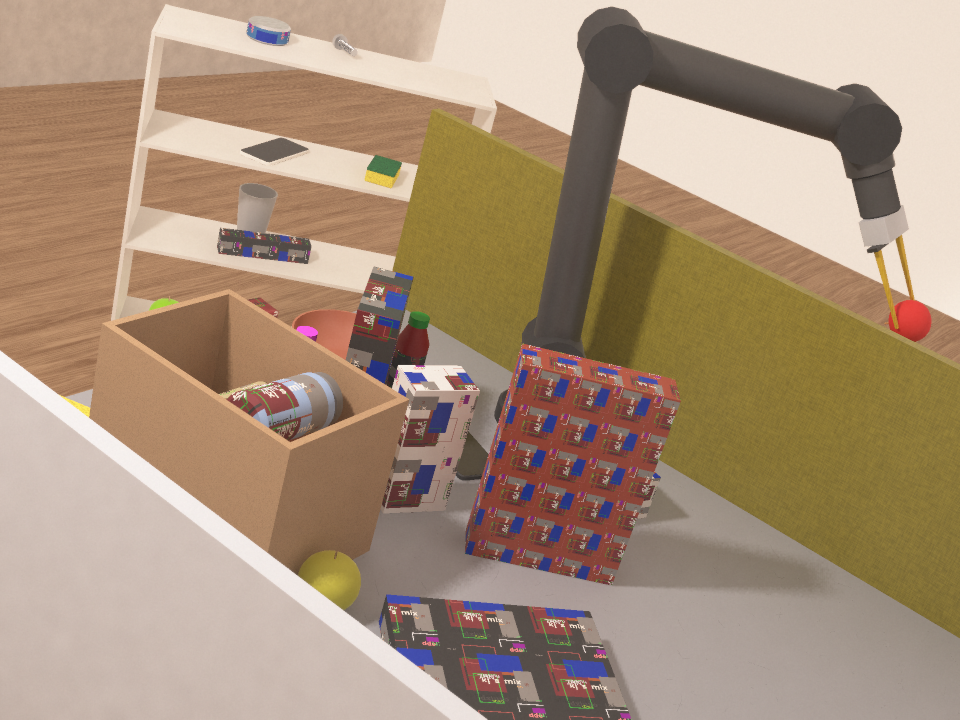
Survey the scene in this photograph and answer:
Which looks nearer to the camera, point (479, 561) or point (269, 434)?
point (269, 434)

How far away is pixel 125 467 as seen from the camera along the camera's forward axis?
982mm

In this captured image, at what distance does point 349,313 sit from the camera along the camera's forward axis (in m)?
2.07

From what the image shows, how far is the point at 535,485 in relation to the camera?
161.6 centimetres

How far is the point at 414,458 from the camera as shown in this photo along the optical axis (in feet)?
5.48

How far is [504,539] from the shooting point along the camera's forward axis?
5.425 ft

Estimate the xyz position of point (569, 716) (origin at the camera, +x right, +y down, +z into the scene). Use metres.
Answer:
(0.094, 0.375, 1.384)

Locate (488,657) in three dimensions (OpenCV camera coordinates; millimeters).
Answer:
(9, 325, 1434)

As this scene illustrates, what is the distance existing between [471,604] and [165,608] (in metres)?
0.57

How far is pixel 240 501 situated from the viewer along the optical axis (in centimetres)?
143.2

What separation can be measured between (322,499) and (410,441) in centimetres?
21.1

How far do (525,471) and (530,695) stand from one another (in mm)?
305

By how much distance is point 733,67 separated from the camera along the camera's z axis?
1.76m

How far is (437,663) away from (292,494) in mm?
238

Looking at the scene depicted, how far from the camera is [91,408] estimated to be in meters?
1.55

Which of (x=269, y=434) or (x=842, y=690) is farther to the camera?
(x=842, y=690)

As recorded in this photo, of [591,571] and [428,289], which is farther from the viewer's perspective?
[428,289]

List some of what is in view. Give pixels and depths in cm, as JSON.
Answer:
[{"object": "box", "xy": [570, 464], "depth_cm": 160.2}]
